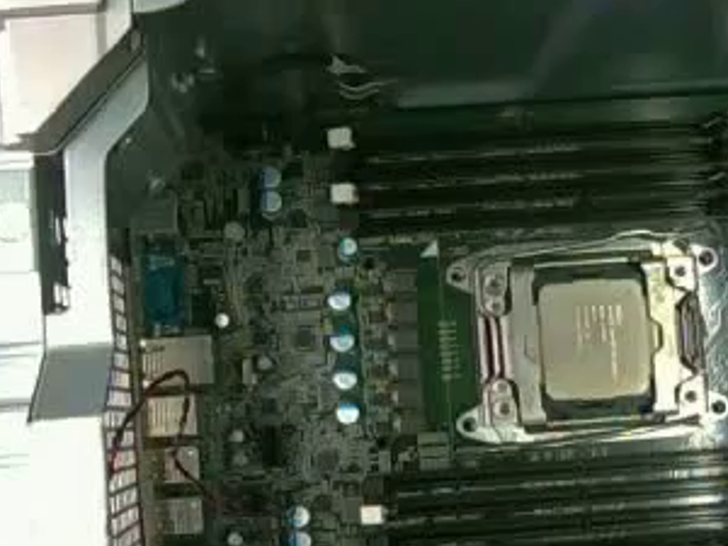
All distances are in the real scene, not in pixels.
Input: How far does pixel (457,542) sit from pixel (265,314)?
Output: approx. 110mm
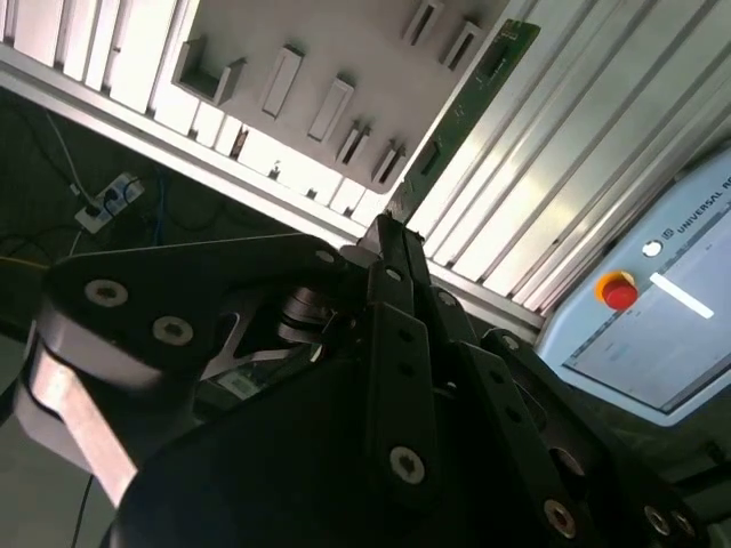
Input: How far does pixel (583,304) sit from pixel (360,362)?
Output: approx. 427mm
